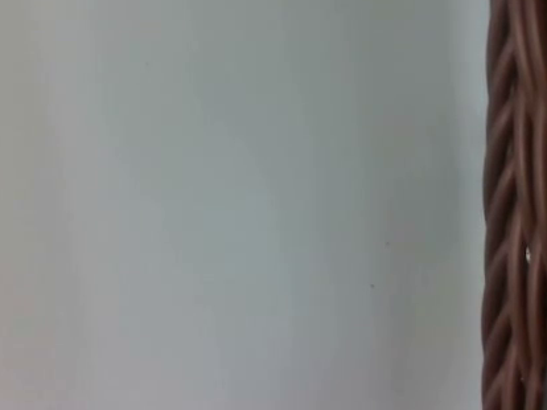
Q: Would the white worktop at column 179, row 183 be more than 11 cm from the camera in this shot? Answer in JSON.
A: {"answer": true}
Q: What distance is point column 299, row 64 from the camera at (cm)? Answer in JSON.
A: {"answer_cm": 28.5}
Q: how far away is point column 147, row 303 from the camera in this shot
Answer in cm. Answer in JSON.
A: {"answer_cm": 27.1}
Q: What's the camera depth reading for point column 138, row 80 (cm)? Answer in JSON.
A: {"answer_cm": 25.9}
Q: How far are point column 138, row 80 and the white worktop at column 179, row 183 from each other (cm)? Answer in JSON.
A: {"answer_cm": 3.6}
